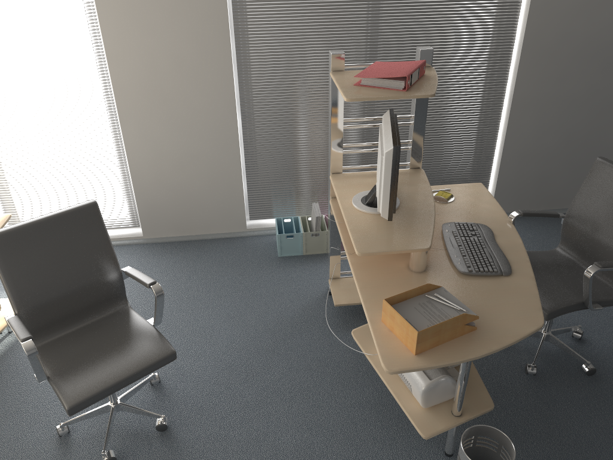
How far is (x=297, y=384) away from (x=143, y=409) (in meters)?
0.81

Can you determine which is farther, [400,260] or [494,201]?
[494,201]

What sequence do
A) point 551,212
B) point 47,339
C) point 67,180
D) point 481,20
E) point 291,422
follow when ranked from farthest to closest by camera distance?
point 67,180
point 481,20
point 551,212
point 291,422
point 47,339

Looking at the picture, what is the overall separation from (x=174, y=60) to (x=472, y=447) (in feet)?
9.30

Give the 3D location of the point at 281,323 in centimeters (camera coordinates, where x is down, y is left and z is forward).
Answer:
(58, 16, 330)

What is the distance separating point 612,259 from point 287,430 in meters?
1.86

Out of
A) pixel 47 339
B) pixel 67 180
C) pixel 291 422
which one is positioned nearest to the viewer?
pixel 47 339

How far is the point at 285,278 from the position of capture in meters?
3.69

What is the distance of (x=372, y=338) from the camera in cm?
276

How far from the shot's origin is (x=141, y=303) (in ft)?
11.4

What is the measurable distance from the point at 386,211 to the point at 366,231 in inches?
5.2

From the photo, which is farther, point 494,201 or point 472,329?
point 494,201

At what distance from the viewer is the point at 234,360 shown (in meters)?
3.03

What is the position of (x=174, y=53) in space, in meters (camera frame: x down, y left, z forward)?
(-1.15, 0.86, 3.45)

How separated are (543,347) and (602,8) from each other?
2338 millimetres

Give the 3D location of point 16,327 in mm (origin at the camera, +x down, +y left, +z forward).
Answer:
(397, 1178, 2155)

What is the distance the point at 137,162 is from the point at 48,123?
636 millimetres

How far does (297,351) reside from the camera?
308cm

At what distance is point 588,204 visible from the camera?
283 centimetres

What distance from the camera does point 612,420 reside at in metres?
2.64

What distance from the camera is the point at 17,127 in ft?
12.0

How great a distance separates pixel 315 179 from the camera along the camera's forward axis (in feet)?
13.5

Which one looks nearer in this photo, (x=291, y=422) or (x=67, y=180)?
(x=291, y=422)
